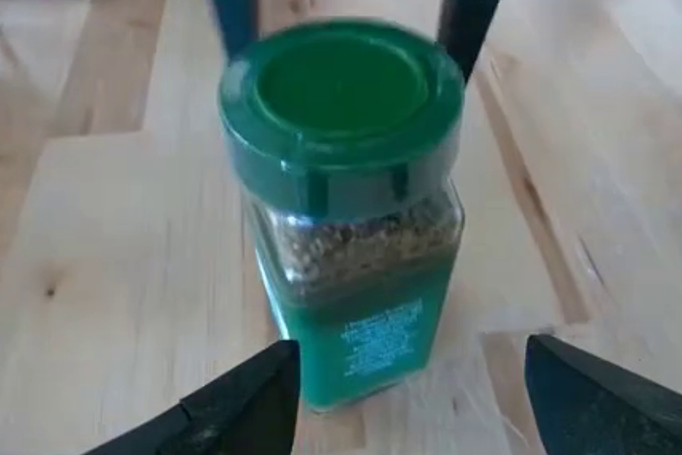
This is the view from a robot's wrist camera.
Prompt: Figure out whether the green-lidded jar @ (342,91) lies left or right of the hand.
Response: Left.

